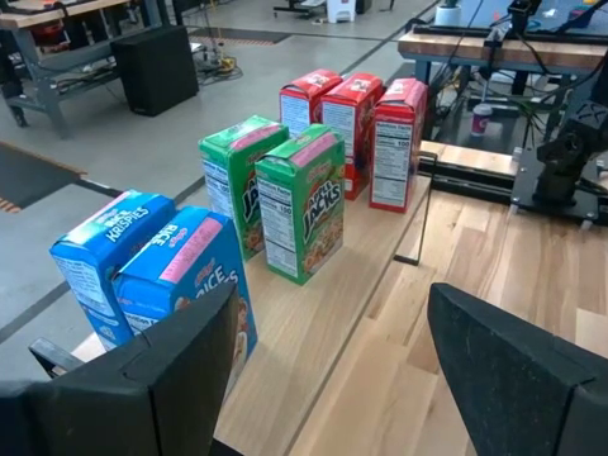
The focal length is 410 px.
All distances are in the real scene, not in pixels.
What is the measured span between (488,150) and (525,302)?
210.7cm

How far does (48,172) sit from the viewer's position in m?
2.719

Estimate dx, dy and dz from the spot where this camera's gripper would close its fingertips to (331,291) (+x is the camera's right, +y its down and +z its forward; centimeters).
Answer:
(1.5, 3.8, 26.2)

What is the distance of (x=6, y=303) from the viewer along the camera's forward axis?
176.7cm

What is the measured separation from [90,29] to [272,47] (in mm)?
2233

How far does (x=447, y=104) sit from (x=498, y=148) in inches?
22.82

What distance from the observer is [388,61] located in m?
4.159

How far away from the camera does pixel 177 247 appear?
0.232 metres

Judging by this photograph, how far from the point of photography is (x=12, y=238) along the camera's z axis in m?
2.142

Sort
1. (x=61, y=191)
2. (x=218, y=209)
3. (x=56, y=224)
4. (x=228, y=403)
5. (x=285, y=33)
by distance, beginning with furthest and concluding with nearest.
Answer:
1. (x=285, y=33)
2. (x=61, y=191)
3. (x=56, y=224)
4. (x=218, y=209)
5. (x=228, y=403)

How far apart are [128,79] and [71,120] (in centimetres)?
62.0

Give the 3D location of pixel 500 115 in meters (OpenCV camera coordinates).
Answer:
(1.268, -0.721, 2.639)

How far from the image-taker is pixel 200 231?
24.6cm

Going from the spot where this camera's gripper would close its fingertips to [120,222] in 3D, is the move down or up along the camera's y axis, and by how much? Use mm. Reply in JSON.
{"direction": "up", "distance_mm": 24}

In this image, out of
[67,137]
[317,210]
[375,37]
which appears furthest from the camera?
[375,37]

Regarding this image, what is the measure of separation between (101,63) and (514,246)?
388.8 centimetres

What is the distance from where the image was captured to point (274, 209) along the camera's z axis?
1.118ft

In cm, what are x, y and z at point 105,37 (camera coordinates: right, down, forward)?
(-161.7, -155.5, 332.1)

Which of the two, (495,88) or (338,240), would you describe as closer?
(338,240)

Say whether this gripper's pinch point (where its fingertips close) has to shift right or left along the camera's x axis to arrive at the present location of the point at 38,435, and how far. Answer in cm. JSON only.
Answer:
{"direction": "left", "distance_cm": 3.4}

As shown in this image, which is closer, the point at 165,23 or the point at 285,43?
the point at 165,23

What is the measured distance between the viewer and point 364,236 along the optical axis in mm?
432

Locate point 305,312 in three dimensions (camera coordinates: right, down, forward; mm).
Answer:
(2, 73, 354)

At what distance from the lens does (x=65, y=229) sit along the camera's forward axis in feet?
7.203

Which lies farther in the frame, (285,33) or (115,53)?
(285,33)

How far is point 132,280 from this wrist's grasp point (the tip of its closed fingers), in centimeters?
15.0

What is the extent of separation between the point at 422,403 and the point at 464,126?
2.519 metres
